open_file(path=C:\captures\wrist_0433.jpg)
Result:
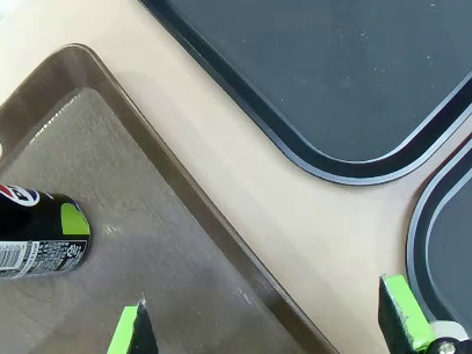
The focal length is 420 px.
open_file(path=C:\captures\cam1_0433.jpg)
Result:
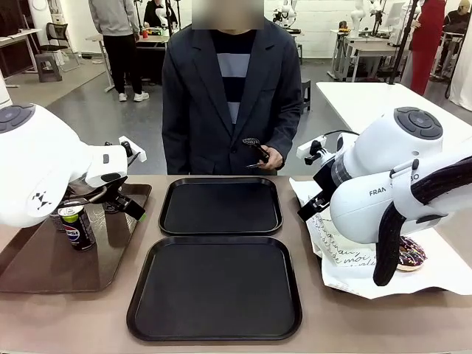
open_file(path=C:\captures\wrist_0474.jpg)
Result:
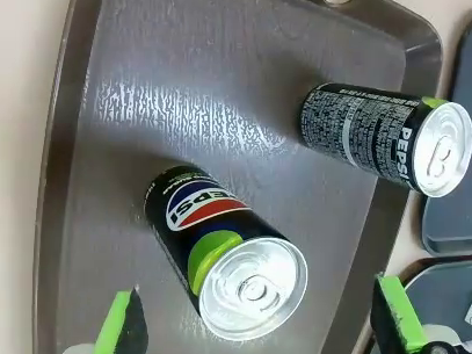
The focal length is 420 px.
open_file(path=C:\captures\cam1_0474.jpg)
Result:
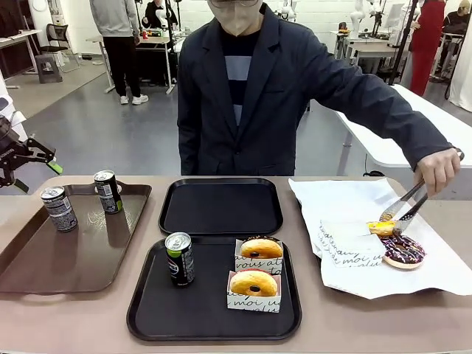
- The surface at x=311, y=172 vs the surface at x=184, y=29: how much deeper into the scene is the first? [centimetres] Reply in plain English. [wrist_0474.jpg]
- That's about 7.1 cm.
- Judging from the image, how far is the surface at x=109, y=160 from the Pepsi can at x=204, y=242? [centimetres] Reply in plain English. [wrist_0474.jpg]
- Around 10.5 cm, point to point.
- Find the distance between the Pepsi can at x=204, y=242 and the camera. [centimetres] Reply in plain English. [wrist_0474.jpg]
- Somewhere near 17.6 cm.
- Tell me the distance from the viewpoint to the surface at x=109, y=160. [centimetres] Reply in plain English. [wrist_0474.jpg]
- It's 25.0 cm away.
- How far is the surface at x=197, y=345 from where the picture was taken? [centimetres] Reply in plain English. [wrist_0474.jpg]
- 32.0 cm or so.
